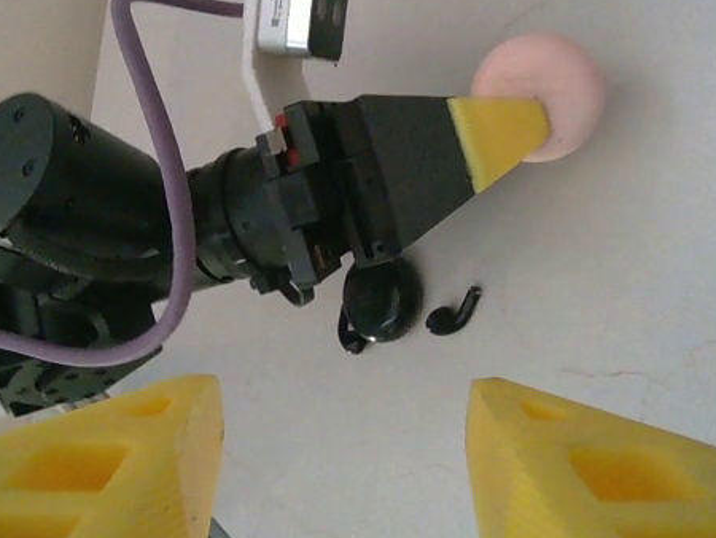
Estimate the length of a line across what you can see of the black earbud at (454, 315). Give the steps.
Real span ≈ 2.7 cm
Edge pixels: (430, 330), (478, 301)
Apparent span = sqrt((478 - 430)^2 + (330 - 301)^2) = 56 px
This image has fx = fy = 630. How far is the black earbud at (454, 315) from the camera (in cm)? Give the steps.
Depth = focal length * real span / apparent span = 630 * 2.7 / 56 = 30.4 cm
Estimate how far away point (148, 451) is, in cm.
6.7
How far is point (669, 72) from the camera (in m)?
0.248
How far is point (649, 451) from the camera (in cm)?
6.9
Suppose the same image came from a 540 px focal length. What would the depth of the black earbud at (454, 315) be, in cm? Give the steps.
Depth = focal length * real span / apparent span = 540 * 2.7 / 56 = 26.0 cm
